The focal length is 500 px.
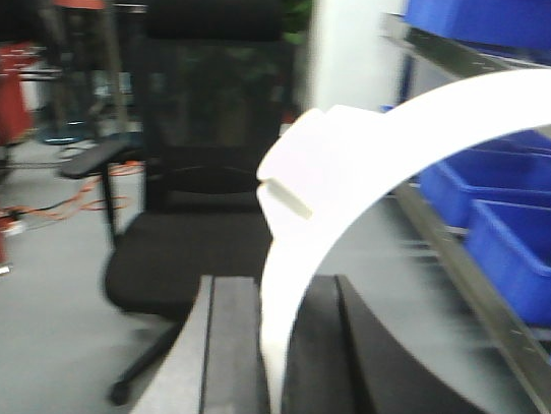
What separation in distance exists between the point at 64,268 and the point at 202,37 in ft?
3.423

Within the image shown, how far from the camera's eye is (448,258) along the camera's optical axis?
154.5 centimetres

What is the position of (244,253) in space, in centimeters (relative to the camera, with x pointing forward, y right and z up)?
(135.0, -8.2, -12.5)

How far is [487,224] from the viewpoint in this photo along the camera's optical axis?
55.38 inches

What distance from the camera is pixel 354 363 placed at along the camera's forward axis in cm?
8.3

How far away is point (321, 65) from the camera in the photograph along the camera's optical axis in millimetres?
2295

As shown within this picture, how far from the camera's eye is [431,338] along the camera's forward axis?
5.442ft

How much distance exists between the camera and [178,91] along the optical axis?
57.88 inches

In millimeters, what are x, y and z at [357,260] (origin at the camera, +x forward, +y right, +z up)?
(2008, 323, -212)

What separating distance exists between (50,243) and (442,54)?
5.399 feet

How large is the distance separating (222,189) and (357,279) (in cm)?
66.7

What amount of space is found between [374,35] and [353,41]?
0.096 m

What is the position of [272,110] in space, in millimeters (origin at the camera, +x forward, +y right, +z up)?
(1510, -7, 292)

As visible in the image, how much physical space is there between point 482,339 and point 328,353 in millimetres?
1749

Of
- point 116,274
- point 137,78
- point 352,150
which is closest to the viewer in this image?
point 352,150

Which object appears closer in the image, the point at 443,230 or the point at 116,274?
the point at 116,274

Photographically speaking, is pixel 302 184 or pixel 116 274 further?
pixel 116 274

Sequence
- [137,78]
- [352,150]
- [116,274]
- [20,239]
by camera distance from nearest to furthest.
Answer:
[352,150] → [116,274] → [137,78] → [20,239]

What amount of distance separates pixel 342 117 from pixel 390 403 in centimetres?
6.3

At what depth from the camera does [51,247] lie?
203.3cm

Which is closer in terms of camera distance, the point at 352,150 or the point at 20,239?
the point at 352,150

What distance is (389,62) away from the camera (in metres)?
2.272

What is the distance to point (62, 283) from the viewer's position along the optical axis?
1.844 metres
